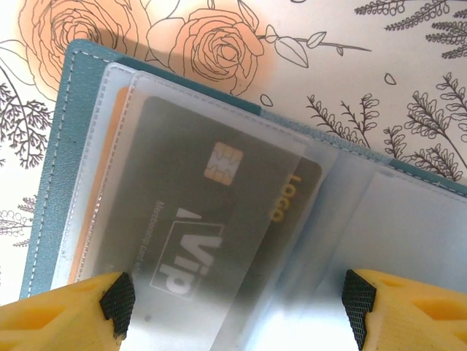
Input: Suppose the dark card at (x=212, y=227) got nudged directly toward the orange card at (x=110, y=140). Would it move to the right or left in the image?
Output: left
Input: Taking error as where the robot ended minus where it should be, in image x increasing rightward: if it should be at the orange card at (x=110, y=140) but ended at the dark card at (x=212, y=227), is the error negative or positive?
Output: positive
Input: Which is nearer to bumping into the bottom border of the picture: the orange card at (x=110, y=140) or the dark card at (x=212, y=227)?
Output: the dark card
